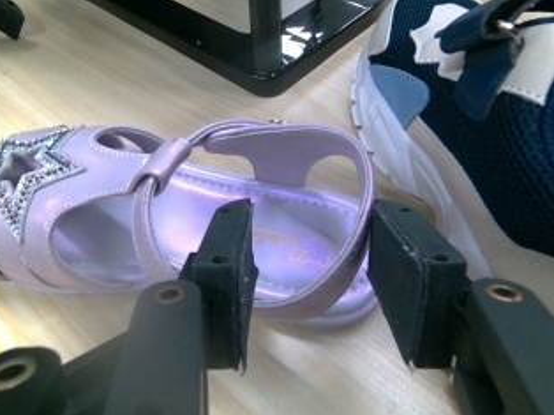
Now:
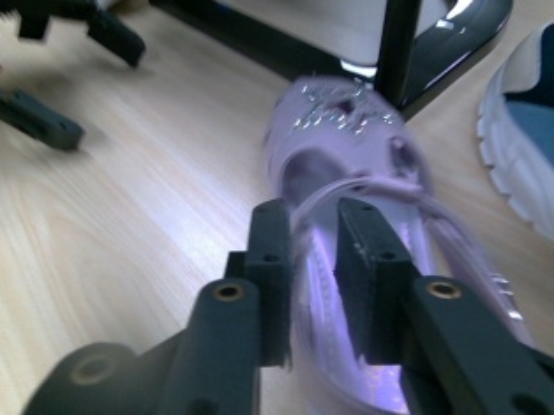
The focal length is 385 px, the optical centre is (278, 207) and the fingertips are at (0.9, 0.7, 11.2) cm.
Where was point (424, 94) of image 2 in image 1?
[304, 61]
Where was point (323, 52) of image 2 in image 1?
[213, 20]
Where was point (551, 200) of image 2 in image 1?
[400, 153]
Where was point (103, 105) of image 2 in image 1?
out of view
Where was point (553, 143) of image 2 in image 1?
[396, 100]
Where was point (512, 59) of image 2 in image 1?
[377, 25]
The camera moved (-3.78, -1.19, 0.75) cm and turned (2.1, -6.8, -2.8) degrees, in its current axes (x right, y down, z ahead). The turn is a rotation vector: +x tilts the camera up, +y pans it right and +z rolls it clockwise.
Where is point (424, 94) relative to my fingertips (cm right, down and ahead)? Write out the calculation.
Same point in image 1: (304, 61)
Lens distortion: small
With the camera's turn undone = (304, 61) rotated by (-2.1, 6.8, 2.8) degrees = (357, 77)
Shift in x = 357 − 424 = -67 px
Pixels from centre = 357 − 278 = 79 px
Depth = (focal length × move right − pixels from centre × move ahead) ÷ shift = (385 × (-3.78) − 79 × 0.75) ÷ (-67) = (-1455.3 − 59.25) ÷ (-67) = -1514.55 ÷ (-67) = 22.6 cm
Right of the camera = (x − centre x) × depth ÷ focal length = (424 − 278) × 22.6 ÷ 385 = 8.6 cm
Down from the camera = (y − centre y) × depth ÷ focal length = (94 − 207) × 22.6 ÷ 385 = -6.6 cm
Offset = (right, down, depth) − fingertips = (8.6, -6.6, 22.6) − (0.9, 0.7, 11.2) = (7.7, -7.3, 11.4) cm
Is that point where the fingertips would close? no
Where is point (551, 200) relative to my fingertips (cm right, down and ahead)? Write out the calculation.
Same point in image 1: (400, 153)
Lens distortion: small
With the camera's turn undone = (400, 153) rotated by (-2.1, 6.8, 2.8) degrees = (454, 173)
Shift in x = 454 − 551 = -97 px
Pixels from centre = 454 − 278 = 176 px
Depth = (focal length × move right − pixels from centre × move ahead) ÷ shift = (385 × (-3.78) − 176 × 0.75) ÷ (-97) = (-1455.3 − 132) ÷ (-97) = -1587.3 ÷ (-97) = 16.4 cm
Right of the camera ≈ 11.8 cm
Down from the camera ≈ -0.3 cm
Offset = (right, down, depth) − fingertips = (11.8, -0.3, 16.4) − (0.9, 0.7, 11.2) = (10.9, -1.0, 5.2) cm
Is that point where the fingertips would close? no
